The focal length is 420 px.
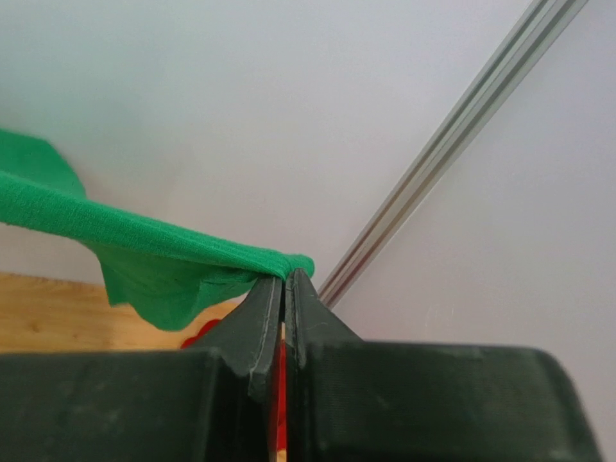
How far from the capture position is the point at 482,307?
0.448 meters

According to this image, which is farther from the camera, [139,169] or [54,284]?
[54,284]

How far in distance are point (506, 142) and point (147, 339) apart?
0.566m

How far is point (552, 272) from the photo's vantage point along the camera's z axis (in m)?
0.383

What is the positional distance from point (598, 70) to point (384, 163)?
24.0 cm

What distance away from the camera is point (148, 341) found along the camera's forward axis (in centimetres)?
63.4

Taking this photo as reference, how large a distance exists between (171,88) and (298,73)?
13.7 centimetres

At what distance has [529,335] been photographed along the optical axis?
1.288ft

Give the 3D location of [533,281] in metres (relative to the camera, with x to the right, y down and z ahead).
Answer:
(0.210, 0.047, 0.399)

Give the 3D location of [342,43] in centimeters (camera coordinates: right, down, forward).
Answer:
(3.5, -19.1, 42.4)

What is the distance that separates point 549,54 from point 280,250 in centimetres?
42.1

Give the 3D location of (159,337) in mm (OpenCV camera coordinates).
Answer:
(-237, 170, 644)

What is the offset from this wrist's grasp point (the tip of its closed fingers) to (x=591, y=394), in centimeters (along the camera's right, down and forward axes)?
(23.2, 11.2, 18.7)

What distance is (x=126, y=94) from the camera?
42.8cm

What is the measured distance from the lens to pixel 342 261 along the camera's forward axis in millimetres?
691

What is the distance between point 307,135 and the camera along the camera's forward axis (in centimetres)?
49.9

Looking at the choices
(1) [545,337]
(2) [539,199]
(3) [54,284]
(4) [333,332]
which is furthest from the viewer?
(3) [54,284]

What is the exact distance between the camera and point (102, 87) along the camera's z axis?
418mm

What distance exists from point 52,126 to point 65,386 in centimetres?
50.4

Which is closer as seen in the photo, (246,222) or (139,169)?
(139,169)

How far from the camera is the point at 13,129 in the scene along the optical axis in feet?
1.428

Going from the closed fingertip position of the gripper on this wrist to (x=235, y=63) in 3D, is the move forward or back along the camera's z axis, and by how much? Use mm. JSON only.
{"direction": "forward", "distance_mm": 273}

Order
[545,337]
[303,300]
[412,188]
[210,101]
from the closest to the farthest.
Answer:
[303,300], [545,337], [210,101], [412,188]

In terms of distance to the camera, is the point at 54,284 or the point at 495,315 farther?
the point at 54,284

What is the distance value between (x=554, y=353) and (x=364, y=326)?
0.303 meters

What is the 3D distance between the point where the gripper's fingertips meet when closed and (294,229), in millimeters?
473

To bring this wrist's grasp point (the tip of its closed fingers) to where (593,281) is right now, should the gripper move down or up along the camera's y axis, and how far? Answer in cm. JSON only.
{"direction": "down", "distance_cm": 2.4}
